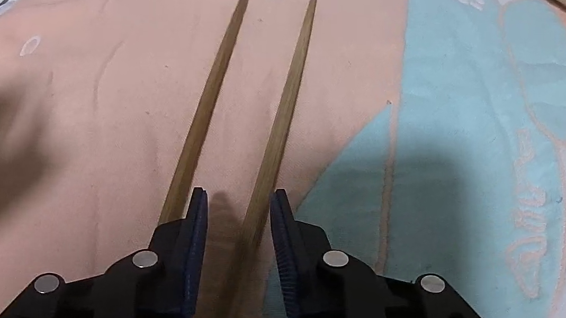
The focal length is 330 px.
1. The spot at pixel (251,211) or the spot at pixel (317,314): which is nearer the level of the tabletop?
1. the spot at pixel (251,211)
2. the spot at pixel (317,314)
1
